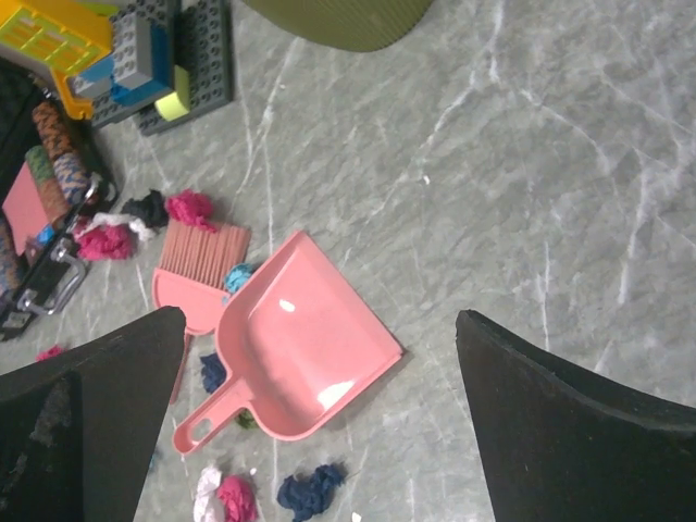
Operator: depth of point (x=163, y=360)
Tell me briefly.
Robot: 13.3cm, roughly.
Operator: Which of point (x=96, y=171) or point (x=471, y=230) is the shorter distance from the camera? Tell me briefly.
Robot: point (x=471, y=230)
Operator: Along the viewing direction, how far away is point (x=295, y=393)? Tell me briefly.
Robot: About 40.2cm from the camera.
Operator: Could you estimate how far point (x=460, y=176) is from the camera? Answer in a sentence.
Robot: It's about 35.1cm away.
Operator: Distance from camera to point (x=326, y=470): does it exceed 20cm?
Robot: Yes.
Operator: Tell me how far it is between point (x=471, y=230) and point (x=163, y=360). Tell me briefly.
Robot: Best guess: 25.7cm.
Operator: distance camera point (x=47, y=407)
Tell me briefly.
Robot: 8.0cm, roughly.
Operator: Checking: how far is point (x=47, y=407) from point (x=295, y=393)? Tell me briefly.
Robot: Roughly 33.4cm.
